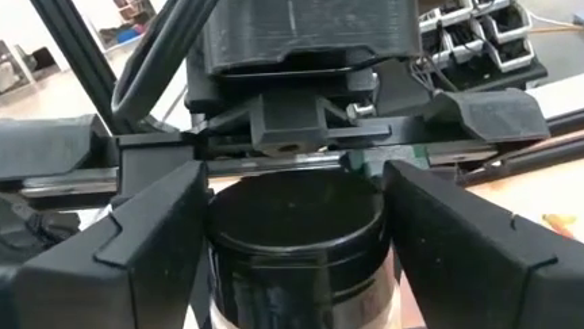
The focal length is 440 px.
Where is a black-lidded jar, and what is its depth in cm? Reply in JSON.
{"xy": [304, 284], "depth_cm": 8.3}
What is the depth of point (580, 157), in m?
0.523
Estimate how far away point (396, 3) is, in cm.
9.1
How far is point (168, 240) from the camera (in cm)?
7.3
